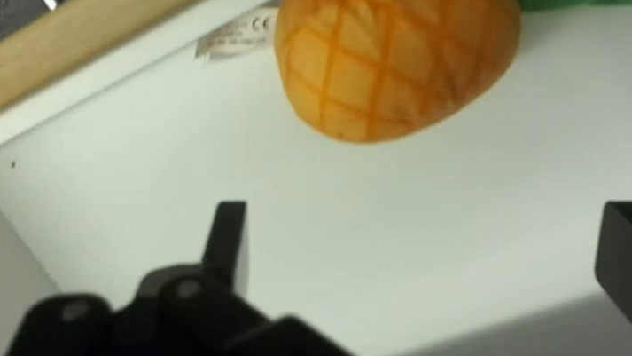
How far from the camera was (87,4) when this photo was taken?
0.628ft

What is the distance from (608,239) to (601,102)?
0.594ft

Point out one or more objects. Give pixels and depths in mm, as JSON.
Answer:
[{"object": "pulled-out drawer", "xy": [123, 184], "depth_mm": 364}, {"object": "toy pineapple", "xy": [400, 34], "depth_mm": 233}]

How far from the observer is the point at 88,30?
0.196m

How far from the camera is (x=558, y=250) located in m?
0.359

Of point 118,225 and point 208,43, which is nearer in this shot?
point 208,43

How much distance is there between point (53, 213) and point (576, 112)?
11.48 inches

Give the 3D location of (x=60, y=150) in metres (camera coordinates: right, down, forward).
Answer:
(-0.142, -0.015, 0.358)

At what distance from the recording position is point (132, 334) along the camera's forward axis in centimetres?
11.3

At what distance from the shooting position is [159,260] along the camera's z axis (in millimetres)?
386

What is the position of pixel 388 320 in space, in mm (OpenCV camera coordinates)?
(43, 84, 391)

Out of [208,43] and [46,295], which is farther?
[46,295]

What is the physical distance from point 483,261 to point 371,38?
17.9cm

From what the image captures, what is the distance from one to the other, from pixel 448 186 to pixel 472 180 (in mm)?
13

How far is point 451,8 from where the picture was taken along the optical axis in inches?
9.23

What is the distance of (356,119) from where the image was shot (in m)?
0.249

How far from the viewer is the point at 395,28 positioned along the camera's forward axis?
0.763ft

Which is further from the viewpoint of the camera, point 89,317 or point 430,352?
point 430,352
